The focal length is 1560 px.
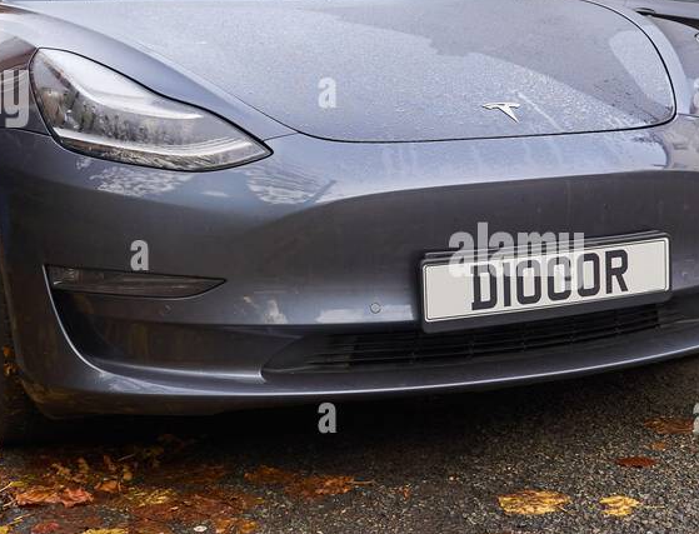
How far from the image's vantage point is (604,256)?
3444mm

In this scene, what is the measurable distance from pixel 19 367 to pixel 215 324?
1.66ft

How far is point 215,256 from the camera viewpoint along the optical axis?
10.7ft

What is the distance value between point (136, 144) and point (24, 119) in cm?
32

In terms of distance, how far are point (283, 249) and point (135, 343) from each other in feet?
1.24

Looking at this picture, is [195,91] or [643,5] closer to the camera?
[195,91]

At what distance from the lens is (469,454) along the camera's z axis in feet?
12.2

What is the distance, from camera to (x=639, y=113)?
3.67m

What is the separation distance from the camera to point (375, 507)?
3.38 m

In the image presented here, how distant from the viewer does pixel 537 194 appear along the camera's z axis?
3365 millimetres

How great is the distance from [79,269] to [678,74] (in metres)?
1.57

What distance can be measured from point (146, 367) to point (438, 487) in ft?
2.28

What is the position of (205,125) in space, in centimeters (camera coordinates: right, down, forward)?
(-30, -30, 336)

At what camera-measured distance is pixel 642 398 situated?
13.7 feet

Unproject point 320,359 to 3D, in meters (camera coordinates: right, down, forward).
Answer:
(-0.06, 0.20, 3.34)

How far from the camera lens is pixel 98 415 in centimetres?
363

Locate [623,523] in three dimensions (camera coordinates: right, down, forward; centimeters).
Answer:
(57, 54, 322)

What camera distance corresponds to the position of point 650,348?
359 centimetres

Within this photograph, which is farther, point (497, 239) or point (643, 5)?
point (643, 5)

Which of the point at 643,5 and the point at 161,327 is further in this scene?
the point at 643,5

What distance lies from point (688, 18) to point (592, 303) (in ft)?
33.0
